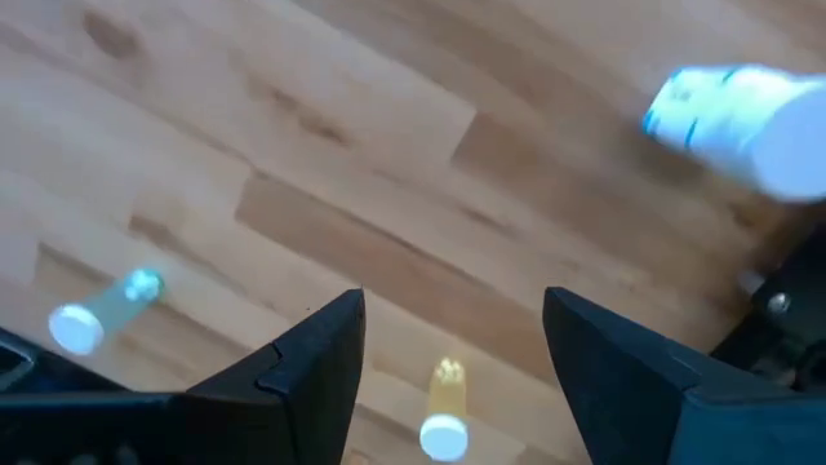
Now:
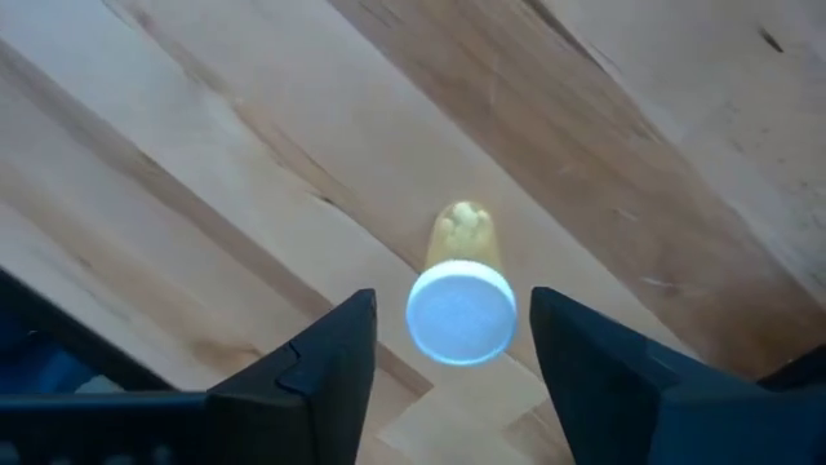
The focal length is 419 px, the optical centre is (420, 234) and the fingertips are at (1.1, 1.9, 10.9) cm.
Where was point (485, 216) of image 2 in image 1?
[460, 364]
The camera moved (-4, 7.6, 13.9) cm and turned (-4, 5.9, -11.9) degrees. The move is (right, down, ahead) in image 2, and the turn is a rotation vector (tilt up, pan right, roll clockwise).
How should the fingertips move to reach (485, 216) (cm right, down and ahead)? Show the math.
Same point in image 1: (460, 364)
Lens distortion: small
With the camera's turn undone = (460, 364) rotated by (4, -5.9, 11.9) degrees = (393, 333)
Parallax in y = 333 - 216 = 117 px
Pixels from centre = 333 - 234 = 99 px
Depth = (focal length × move down - pixels from centre × move ahead) / parallax = (419 × 7.6 - 99 × 13.9) / 117 = (3184.4 - 1376.1) / 117 = 1808.3 / 117 = 15.5 cm
Right of the camera = (x - centre x) × depth / focal length = (485 - 420) × 15.5 / 419 = 2.4 cm
Down from the camera = (y - centre y) × depth / focal length = (216 - 234) × 15.5 / 419 = -0.7 cm
From the fingertips = (right, down, depth) - fingertips = (2.4, -0.7, 15.5) - (1.1, 1.9, 10.9) = (1.3, -2.6, 4.6) cm
Would the fingertips close on that exact spot? no
